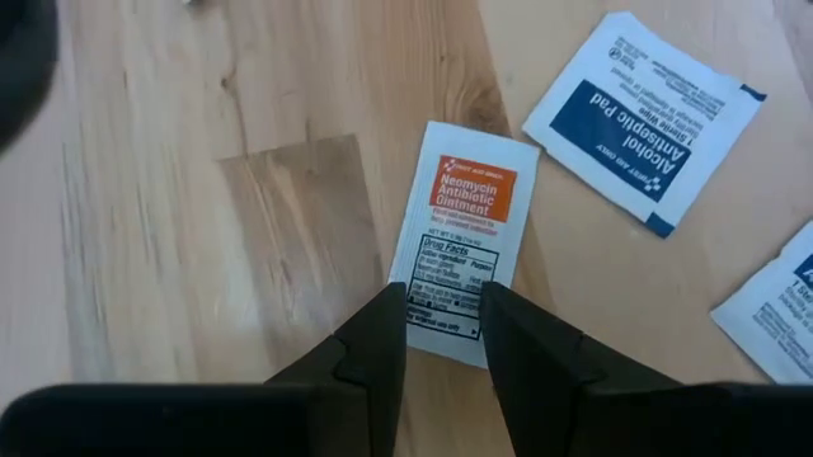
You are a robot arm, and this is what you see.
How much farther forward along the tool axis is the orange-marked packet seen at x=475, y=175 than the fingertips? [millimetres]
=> Something like 10 millimetres.
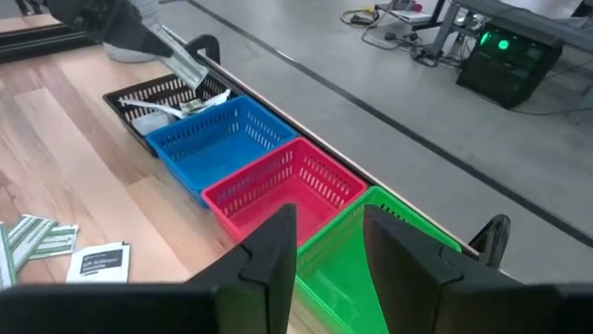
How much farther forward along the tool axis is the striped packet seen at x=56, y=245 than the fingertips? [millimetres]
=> Something like 181 millimetres.
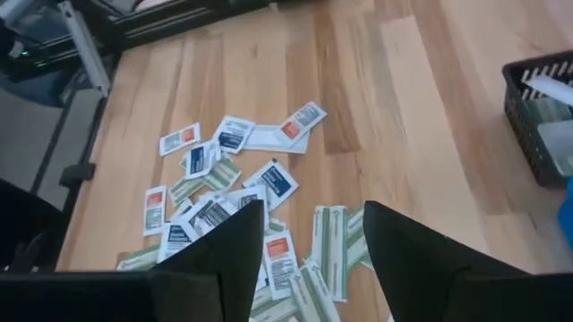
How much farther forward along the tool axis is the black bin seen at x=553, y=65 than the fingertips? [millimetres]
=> Something like 164 millimetres.
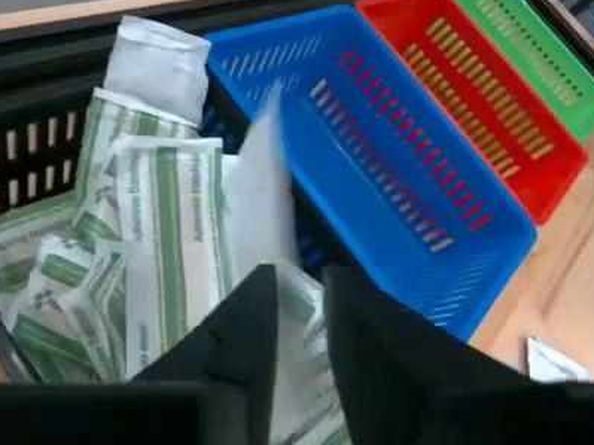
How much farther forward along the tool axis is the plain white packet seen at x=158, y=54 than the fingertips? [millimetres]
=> Something like 77 millimetres.
